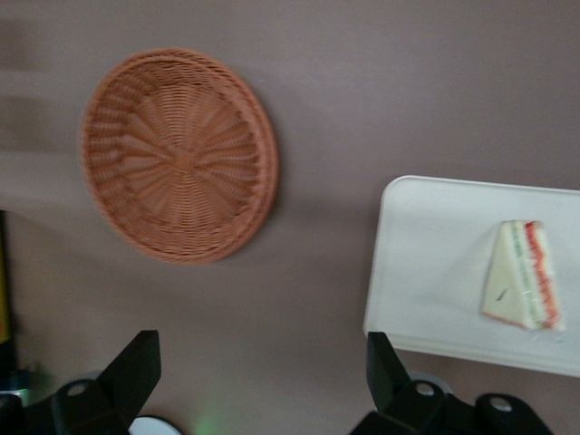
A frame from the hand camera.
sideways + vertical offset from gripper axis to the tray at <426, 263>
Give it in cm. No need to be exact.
right by 21, then down by 6

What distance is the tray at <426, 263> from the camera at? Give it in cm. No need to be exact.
51

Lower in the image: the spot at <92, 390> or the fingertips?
the spot at <92, 390>

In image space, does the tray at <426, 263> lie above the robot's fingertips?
yes

